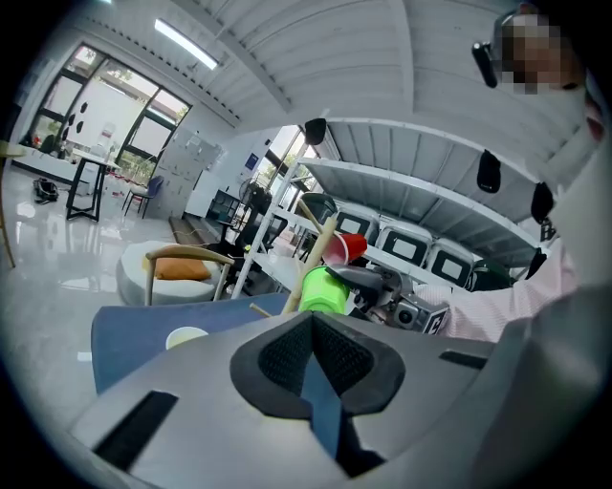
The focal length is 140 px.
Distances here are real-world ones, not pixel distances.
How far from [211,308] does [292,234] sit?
18.020 ft

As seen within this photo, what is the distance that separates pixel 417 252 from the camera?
2.236 ft

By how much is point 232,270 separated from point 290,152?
507.9cm

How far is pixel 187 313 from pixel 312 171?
3.809 feet

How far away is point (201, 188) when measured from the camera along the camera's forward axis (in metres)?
2.609

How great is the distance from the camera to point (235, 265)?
1218mm

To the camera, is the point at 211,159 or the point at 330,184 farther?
the point at 211,159

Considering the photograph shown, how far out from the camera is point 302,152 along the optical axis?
3.202 ft

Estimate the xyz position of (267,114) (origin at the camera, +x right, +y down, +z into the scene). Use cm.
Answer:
(-84.4, -256.9, 225.4)

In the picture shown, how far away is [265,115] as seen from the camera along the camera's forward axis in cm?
228.8

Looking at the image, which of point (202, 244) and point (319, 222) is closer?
point (319, 222)

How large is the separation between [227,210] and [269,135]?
2.611 metres

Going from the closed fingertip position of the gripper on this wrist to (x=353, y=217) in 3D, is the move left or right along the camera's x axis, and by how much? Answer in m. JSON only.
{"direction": "right", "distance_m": 0.271}

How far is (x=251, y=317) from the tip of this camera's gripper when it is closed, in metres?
0.371

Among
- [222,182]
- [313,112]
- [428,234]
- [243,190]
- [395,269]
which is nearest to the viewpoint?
[395,269]

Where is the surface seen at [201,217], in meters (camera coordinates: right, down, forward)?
(-2.551, -0.594, 2.913)

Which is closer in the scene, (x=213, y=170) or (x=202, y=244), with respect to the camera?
(x=202, y=244)

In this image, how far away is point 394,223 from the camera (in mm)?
766

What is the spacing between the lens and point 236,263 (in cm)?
124.7

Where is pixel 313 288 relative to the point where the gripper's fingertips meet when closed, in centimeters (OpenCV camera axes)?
(-0.4, 0.0, 5.1)

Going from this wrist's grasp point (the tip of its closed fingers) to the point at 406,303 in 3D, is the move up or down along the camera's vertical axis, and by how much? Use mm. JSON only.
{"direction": "down", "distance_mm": 26}

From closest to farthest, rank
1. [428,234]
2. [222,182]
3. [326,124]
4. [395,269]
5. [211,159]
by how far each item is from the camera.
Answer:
[395,269]
[428,234]
[326,124]
[211,159]
[222,182]

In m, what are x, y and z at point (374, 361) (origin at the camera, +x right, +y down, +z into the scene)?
(0.030, 0.056, 0.053)

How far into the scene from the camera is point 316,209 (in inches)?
39.74

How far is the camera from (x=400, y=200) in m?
0.877

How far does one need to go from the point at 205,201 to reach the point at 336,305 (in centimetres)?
370.0

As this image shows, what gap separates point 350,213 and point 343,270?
800mm
